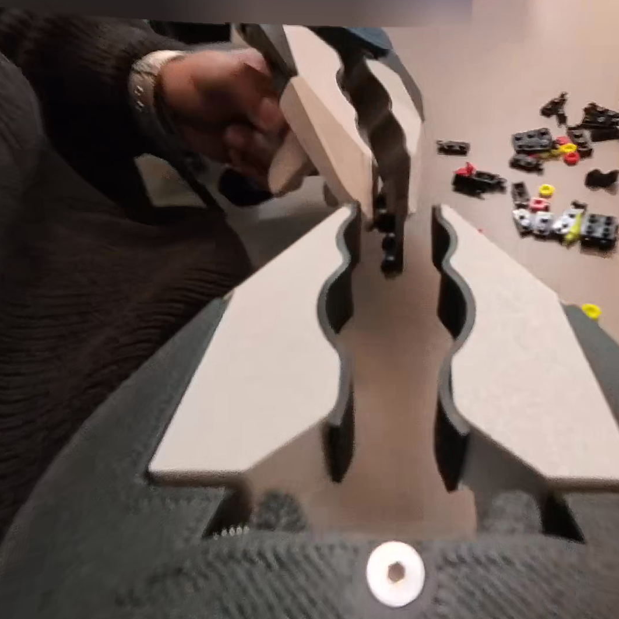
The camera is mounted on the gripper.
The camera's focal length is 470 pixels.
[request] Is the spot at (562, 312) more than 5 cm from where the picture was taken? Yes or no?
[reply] Yes
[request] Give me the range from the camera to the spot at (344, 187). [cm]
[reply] I'd estimate 16.2 cm.
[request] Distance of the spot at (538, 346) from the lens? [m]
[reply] I'd estimate 0.079 m.
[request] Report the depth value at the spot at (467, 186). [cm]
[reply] I'd say 27.2 cm.
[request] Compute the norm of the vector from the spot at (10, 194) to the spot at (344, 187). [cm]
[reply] Around 14.0 cm, point to point.
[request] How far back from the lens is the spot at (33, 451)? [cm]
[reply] 18.3 cm.
